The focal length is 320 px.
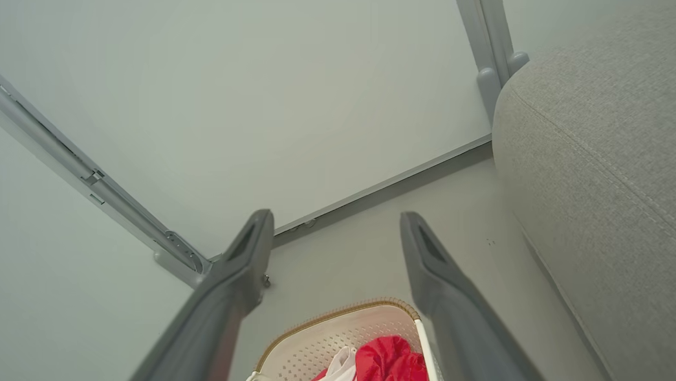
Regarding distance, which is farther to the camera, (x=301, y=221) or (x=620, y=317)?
(x=301, y=221)

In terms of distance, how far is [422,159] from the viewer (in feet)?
2.680

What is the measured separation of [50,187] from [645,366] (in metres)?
0.986

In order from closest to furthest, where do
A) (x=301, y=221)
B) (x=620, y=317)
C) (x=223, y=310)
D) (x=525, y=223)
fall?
(x=223, y=310)
(x=620, y=317)
(x=525, y=223)
(x=301, y=221)

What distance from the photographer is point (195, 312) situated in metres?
0.070

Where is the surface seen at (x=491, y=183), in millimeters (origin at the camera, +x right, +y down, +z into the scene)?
(360, -16, 755)

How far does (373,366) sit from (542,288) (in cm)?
30.3

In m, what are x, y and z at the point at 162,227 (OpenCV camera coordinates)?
(-0.537, 0.112, 0.943)

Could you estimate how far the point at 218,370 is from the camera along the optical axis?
65 millimetres

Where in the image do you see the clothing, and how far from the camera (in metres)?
(390, 376), 0.464 metres

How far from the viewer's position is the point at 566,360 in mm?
436

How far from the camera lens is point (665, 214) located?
0.214 meters

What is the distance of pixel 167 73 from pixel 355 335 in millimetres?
673

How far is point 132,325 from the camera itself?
2.344 ft

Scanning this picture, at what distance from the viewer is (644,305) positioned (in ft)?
0.724

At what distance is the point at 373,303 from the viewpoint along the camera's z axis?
0.491m

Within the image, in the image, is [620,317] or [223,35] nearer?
[620,317]

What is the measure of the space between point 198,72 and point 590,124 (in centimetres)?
70.3
